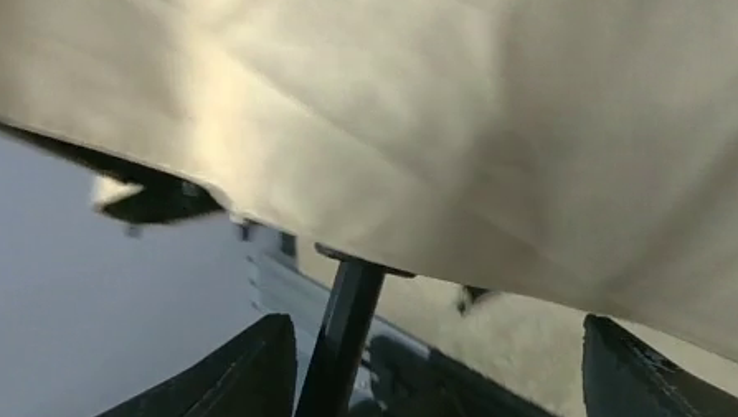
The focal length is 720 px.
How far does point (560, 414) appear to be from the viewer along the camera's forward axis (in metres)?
0.503

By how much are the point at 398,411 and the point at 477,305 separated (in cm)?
10.4

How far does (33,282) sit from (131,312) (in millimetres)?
98

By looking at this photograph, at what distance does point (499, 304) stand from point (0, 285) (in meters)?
0.417

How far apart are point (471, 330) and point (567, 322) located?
0.099 metres

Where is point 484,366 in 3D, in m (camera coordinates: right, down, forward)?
(0.092, 0.125, 0.554)

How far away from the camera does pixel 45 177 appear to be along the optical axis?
62.9cm

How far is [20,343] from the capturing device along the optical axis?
65.5 centimetres

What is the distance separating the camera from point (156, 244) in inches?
28.00

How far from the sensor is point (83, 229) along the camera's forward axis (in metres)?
0.662

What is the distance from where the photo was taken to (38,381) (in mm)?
676

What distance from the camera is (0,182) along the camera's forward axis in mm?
607

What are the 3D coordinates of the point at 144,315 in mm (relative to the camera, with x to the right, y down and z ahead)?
(-218, 106, 728)

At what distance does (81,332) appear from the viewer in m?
0.689
